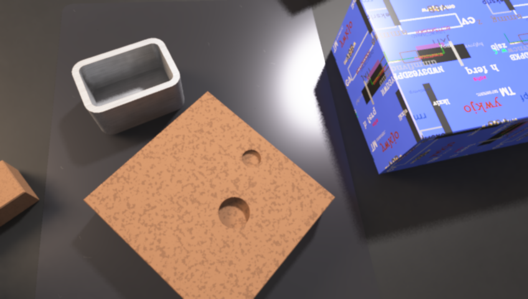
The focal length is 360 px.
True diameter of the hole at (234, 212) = 2.3 centimetres
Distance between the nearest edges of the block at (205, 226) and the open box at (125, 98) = 2.0 centimetres
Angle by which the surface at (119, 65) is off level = 90°
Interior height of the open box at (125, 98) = 3.4 centimetres
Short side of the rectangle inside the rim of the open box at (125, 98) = 4.1 centimetres
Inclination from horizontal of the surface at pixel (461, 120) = 0°
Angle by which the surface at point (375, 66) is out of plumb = 0°
